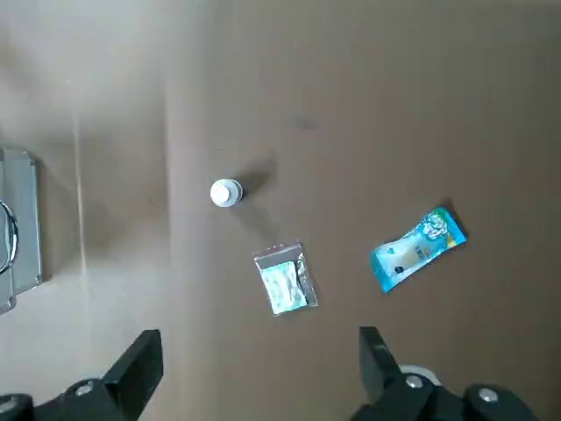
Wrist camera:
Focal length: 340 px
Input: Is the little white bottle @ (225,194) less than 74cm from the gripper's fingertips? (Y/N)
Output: Y
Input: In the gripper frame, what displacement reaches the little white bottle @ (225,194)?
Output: 7.9cm left, then 3.9cm up, then 37.3cm forward
